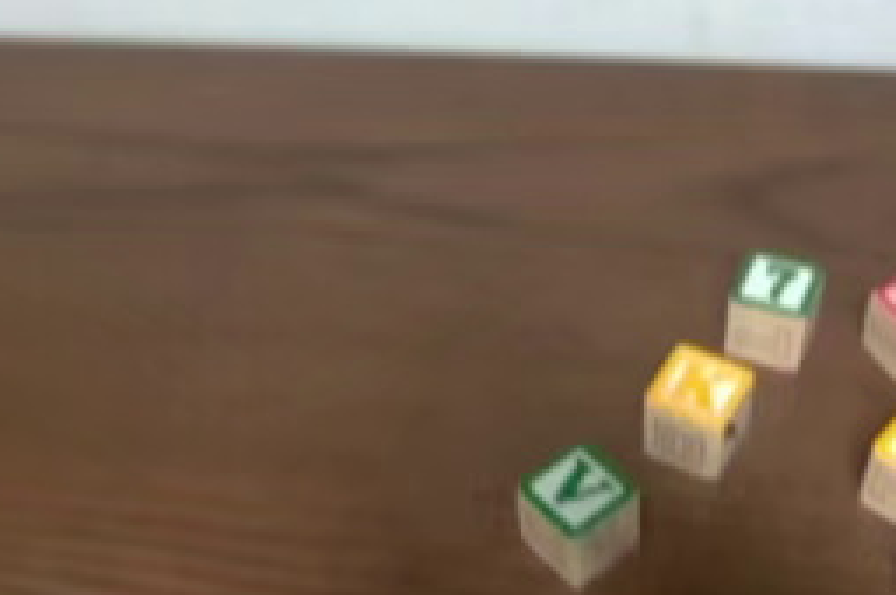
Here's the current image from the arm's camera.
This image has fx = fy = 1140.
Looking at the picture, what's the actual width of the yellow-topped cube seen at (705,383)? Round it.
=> 4 centimeters
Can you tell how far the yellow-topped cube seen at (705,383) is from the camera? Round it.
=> 40 centimeters
